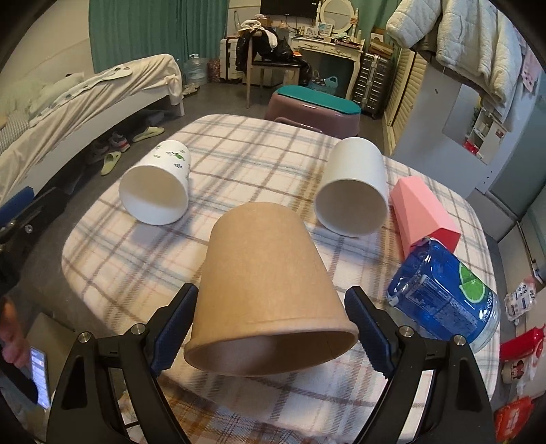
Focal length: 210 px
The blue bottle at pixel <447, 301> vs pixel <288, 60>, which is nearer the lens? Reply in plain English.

The closer one is the blue bottle at pixel <447, 301>.

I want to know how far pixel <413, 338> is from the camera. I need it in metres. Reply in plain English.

About 0.061m.

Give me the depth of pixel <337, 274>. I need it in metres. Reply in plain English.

Maybe 0.182m.

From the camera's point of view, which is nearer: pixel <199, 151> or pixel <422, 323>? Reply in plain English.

pixel <422, 323>

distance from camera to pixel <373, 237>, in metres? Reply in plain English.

Depth: 0.210m.

